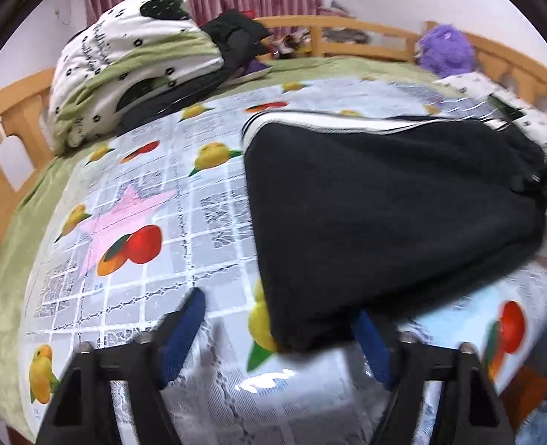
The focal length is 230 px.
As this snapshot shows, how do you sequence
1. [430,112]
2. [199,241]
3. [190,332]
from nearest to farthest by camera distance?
[190,332], [199,241], [430,112]

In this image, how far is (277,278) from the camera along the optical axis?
116mm

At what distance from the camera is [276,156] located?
186 millimetres

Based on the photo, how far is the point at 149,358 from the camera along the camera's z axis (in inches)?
2.33

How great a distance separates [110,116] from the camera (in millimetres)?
479

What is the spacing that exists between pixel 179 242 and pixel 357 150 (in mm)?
180

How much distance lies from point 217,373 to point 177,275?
0.085 meters

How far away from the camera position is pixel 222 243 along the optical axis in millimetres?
187

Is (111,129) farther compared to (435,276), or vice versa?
(111,129)

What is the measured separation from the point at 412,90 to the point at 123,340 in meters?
0.803

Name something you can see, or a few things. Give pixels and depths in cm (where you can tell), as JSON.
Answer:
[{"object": "black pants", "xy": [391, 211], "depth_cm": 13.9}, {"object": "wooden bed rail", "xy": [357, 36]}, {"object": "fruit-print cloth", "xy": [138, 204], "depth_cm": 24.8}, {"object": "purple plush toy", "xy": [446, 48]}]

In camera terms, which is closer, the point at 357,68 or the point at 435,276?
the point at 435,276

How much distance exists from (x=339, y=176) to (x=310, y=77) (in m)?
0.622

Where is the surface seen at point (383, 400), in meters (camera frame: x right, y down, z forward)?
(0.062, 0.099, 0.090)

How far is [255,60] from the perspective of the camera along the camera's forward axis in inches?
25.40

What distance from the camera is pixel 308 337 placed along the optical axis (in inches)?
3.97

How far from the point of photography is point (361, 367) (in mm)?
107

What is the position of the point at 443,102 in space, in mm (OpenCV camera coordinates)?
(455, -330, 431)
